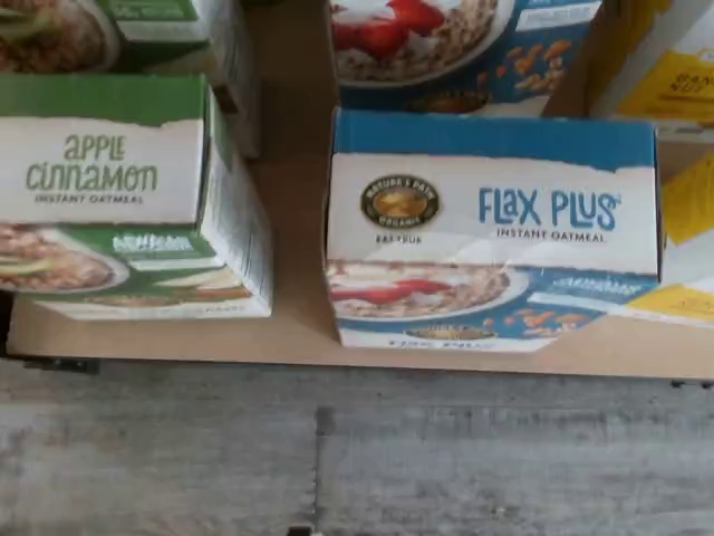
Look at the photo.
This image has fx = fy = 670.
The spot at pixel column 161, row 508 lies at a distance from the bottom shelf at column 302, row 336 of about 18.2 centimetres.
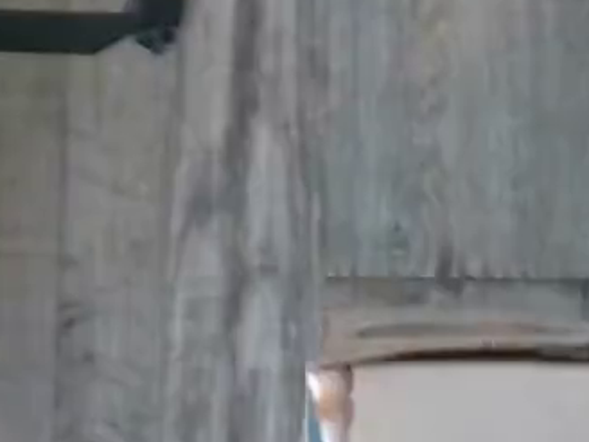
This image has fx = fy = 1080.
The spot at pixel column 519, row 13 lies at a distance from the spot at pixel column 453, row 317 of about 13.5 centimetres.
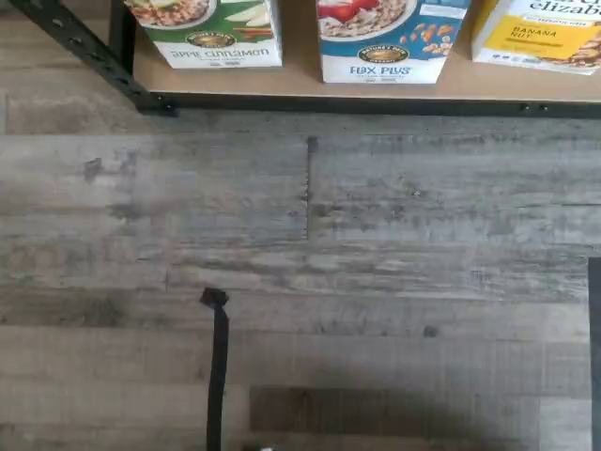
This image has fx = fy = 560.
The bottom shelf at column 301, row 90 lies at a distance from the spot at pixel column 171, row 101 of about 16.7 centimetres.
